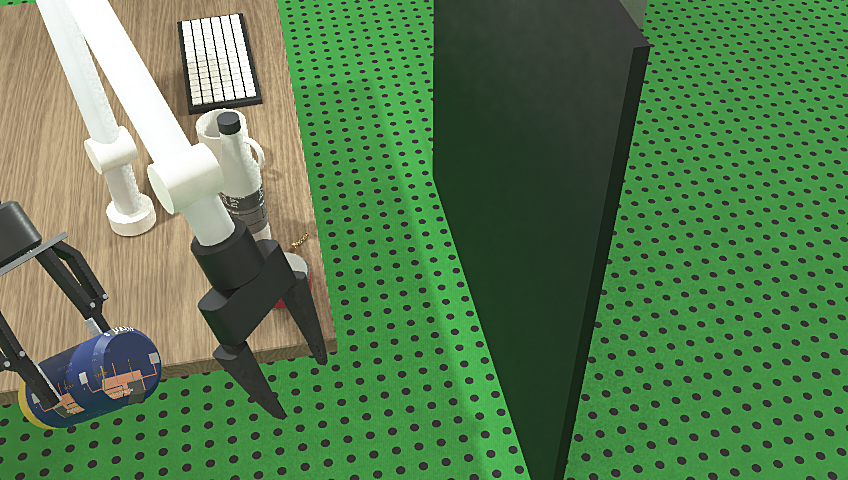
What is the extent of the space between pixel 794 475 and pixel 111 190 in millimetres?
1397

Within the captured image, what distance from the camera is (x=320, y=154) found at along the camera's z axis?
2.522 metres

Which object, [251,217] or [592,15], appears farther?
[251,217]

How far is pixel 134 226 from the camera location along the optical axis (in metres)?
1.368

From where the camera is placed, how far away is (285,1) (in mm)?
3110

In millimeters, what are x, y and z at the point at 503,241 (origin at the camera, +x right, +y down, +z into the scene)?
(152, 3, 1733)

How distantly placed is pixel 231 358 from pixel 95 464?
104.7 centimetres

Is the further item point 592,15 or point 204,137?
point 204,137

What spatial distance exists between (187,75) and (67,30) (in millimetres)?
478

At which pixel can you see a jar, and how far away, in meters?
[95,378], 0.705 meters

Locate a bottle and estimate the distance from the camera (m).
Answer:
(241,178), 1.257 m

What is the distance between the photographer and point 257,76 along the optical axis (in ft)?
5.530

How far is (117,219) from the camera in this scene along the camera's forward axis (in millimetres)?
1361

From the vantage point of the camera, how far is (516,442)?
1860 mm

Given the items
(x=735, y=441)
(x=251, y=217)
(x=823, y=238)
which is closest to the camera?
(x=251, y=217)

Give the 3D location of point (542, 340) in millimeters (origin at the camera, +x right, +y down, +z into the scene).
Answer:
(203, 172, 1551)

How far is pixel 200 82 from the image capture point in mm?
1648

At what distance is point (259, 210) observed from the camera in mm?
1310

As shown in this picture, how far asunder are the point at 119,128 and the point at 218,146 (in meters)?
0.162
